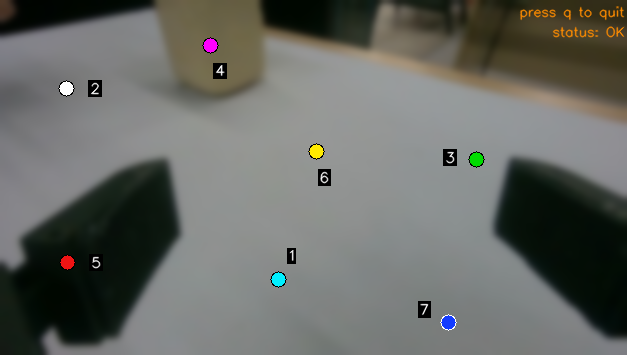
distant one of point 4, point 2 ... point 2
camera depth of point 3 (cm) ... 26.2
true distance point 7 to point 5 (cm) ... 15.8
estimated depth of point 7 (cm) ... 15.5
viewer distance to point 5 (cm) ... 5.4
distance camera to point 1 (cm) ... 17.4
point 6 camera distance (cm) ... 26.7
